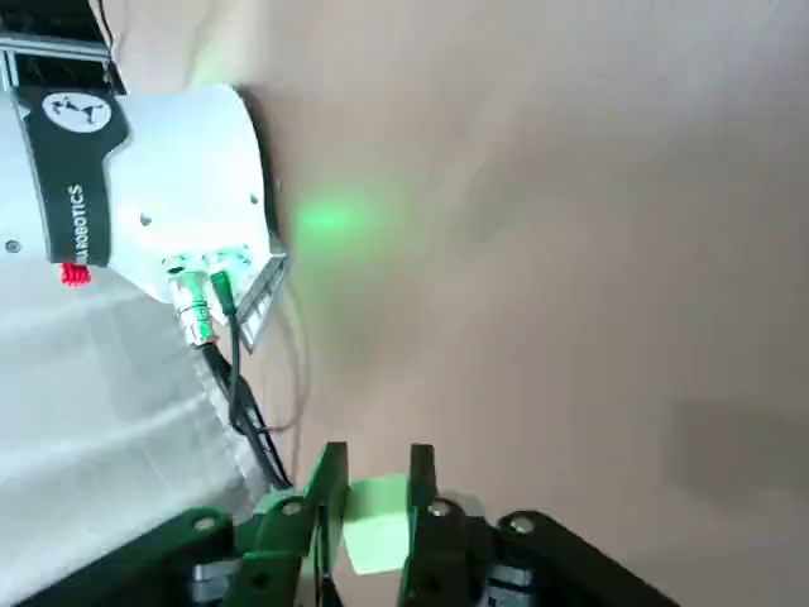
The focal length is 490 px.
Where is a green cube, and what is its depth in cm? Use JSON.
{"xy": [377, 530], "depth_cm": 13.8}
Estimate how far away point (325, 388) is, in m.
0.385
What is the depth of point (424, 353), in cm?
27.8
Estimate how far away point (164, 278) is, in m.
0.408
